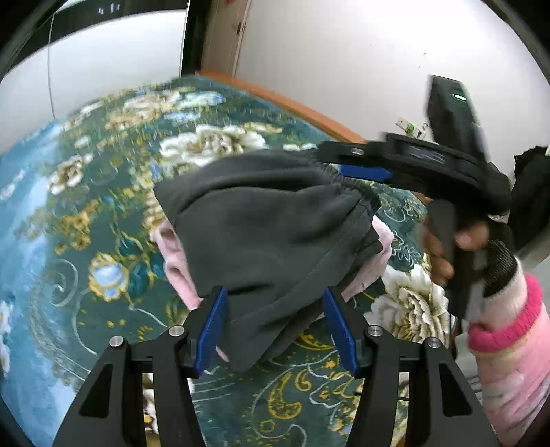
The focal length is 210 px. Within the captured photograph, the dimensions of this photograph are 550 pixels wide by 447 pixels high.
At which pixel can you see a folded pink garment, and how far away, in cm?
(175, 264), 20.1 cm

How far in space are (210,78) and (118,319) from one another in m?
1.253

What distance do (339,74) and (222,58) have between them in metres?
1.692

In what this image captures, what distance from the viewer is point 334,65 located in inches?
54.57

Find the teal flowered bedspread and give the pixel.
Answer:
[69,224]

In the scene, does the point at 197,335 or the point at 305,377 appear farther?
the point at 305,377

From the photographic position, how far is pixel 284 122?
622mm

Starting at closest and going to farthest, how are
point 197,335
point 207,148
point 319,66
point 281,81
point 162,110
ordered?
point 197,335 → point 207,148 → point 162,110 → point 319,66 → point 281,81

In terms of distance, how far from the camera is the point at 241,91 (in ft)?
2.624

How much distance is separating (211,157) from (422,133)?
158.1 centimetres

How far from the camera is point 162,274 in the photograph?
0.252 meters

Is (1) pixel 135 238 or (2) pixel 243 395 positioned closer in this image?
(2) pixel 243 395

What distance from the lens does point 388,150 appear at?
122mm

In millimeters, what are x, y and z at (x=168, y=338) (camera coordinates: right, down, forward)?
(-42, 40, 69)

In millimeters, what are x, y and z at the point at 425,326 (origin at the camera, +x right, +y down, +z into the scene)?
(257, 152, 267)

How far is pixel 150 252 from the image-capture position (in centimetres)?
26.7

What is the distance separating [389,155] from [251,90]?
958mm

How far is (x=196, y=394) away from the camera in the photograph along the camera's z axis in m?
0.173

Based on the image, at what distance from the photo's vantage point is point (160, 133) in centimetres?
47.0
